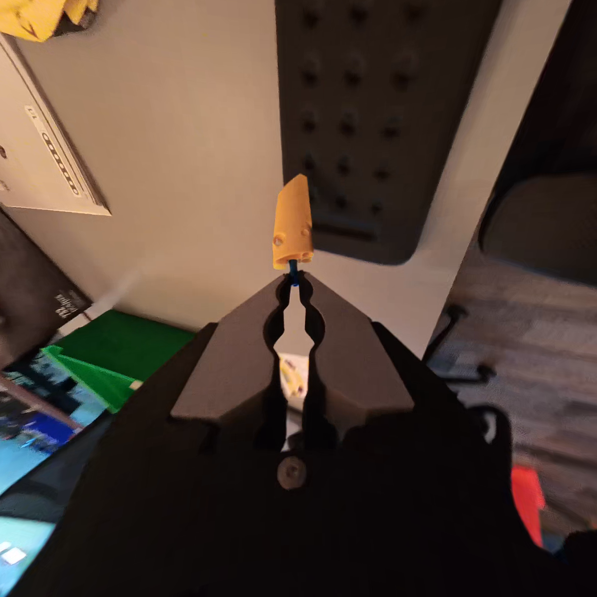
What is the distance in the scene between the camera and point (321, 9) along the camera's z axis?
0.12 meters

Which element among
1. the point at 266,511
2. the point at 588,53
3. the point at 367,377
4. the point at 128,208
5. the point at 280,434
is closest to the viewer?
the point at 266,511

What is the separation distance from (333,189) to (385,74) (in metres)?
0.06

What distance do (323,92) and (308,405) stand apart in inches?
14.55

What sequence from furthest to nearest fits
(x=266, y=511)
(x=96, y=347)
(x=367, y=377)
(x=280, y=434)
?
(x=280, y=434), (x=96, y=347), (x=367, y=377), (x=266, y=511)

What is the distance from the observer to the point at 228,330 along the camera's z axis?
92 millimetres

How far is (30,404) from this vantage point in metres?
1.51

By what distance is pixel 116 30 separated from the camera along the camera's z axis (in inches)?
6.59

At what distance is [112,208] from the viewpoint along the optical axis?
0.28 meters

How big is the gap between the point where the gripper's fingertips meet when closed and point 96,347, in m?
0.37

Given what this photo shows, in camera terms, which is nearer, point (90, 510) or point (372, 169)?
point (90, 510)

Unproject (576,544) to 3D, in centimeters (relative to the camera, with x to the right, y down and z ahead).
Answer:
(21.6, 19.1, 19.5)

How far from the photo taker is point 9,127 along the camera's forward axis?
0.24 metres

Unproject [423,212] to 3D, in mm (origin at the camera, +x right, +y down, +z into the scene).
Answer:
(80, -55, 161)

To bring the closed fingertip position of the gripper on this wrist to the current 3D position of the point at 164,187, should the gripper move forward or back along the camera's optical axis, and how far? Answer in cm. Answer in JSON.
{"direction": "forward", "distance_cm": 8.4}

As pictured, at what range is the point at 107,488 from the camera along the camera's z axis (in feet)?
0.17

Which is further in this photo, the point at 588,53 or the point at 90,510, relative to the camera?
the point at 588,53

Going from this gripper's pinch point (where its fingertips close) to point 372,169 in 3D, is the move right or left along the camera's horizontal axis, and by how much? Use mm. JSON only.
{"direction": "right", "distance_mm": 44}

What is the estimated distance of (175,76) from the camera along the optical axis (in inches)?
6.84

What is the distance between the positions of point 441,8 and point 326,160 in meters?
0.08

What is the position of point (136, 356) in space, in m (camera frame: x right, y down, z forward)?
(-0.226, 0.081, 0.350)

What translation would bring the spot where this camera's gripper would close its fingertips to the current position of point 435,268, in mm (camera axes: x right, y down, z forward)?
(111, -10, 50)

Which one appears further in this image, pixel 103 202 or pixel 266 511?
pixel 103 202

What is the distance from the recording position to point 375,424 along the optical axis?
6.3cm

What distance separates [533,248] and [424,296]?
0.269 ft

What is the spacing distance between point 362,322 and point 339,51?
13.4cm

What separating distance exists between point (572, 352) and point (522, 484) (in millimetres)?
1216
